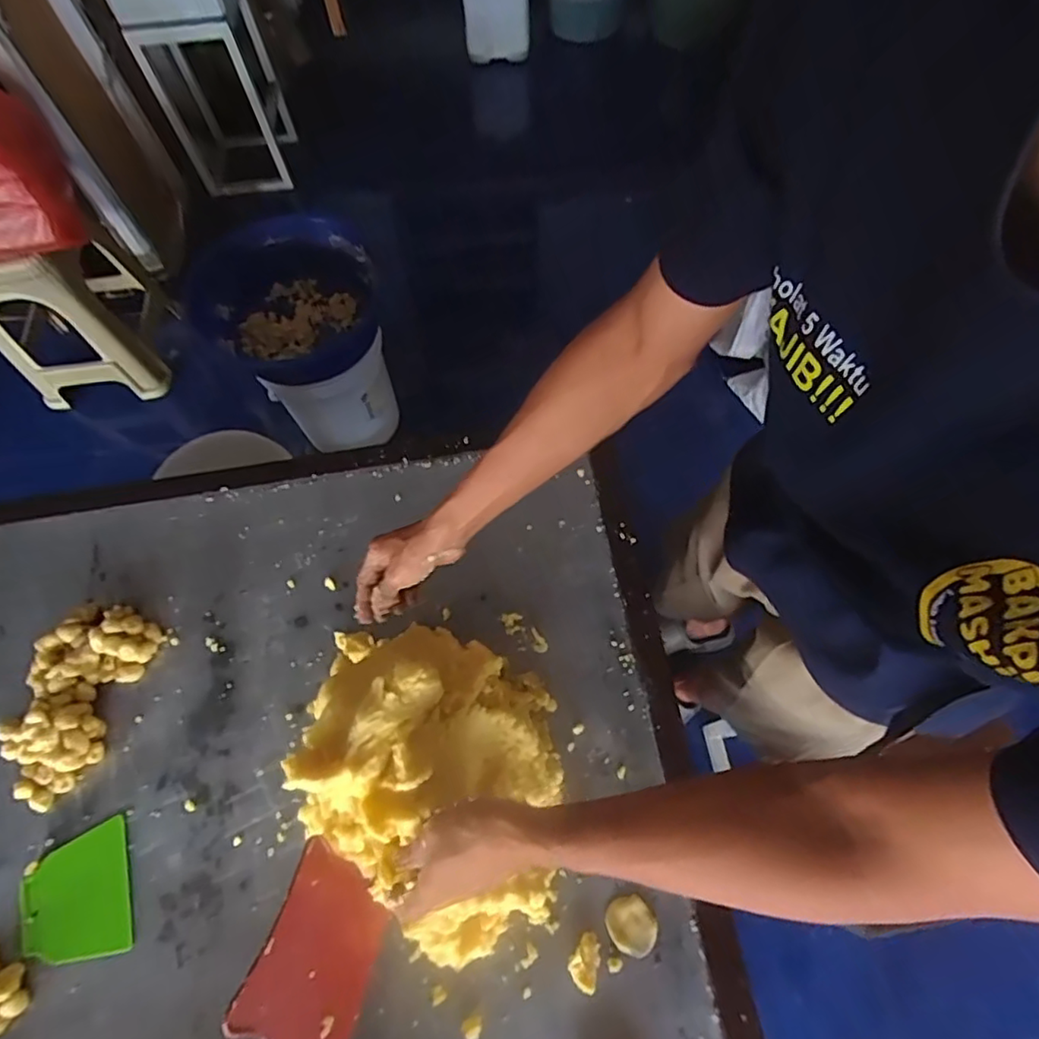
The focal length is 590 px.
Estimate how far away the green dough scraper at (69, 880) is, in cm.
62.1
